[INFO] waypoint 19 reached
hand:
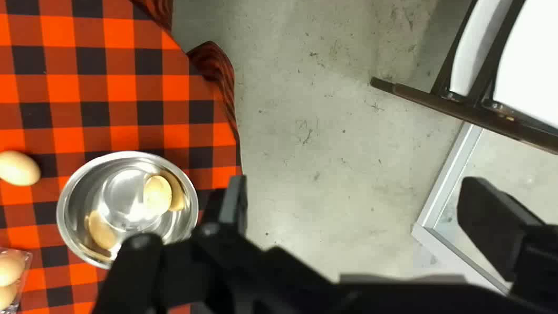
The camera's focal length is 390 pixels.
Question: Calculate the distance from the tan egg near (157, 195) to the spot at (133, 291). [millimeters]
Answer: 533

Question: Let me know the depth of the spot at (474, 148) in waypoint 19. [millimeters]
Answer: 1696

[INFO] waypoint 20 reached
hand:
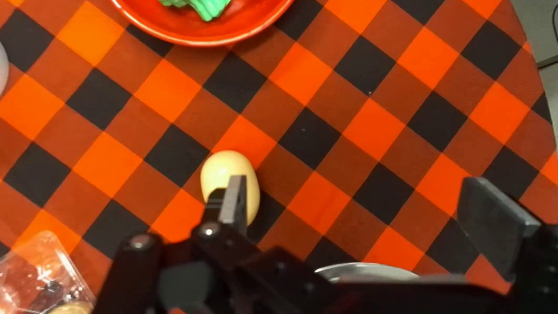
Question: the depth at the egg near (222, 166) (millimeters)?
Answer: 300

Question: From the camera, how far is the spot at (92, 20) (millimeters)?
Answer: 329

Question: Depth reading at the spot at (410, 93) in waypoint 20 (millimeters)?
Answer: 344

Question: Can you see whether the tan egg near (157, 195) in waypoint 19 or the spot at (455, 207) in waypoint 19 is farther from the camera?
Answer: spot at (455, 207) in waypoint 19

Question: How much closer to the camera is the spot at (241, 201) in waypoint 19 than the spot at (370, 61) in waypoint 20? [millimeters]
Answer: 204

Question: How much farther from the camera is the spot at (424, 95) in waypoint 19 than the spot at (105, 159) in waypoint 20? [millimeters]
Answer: 909

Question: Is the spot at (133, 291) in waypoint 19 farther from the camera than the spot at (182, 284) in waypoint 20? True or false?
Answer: False.

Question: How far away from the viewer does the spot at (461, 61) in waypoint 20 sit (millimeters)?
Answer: 346

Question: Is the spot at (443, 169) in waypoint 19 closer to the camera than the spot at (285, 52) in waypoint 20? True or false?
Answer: False.

